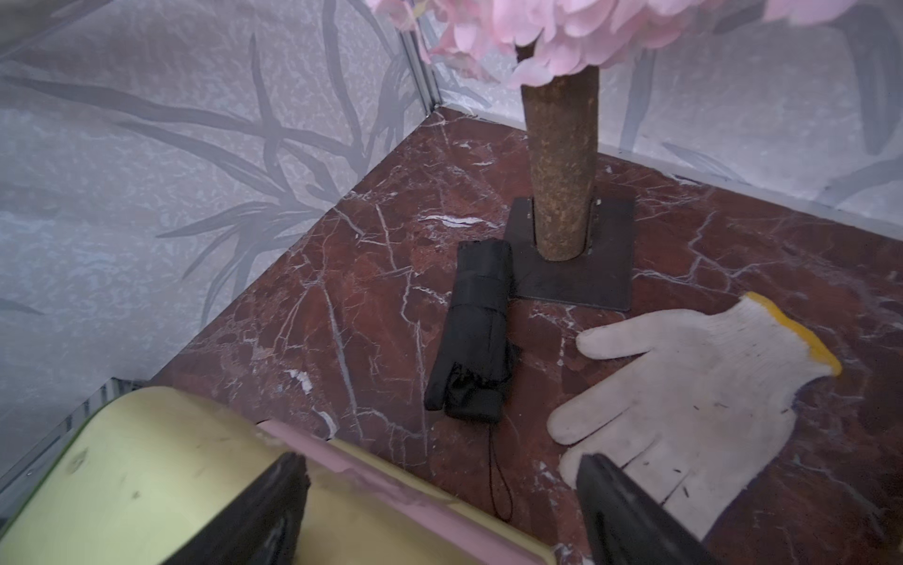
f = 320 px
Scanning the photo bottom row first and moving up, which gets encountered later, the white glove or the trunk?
the trunk
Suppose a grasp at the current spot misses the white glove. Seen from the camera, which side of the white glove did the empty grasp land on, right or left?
left
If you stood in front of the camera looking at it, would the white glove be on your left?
yes
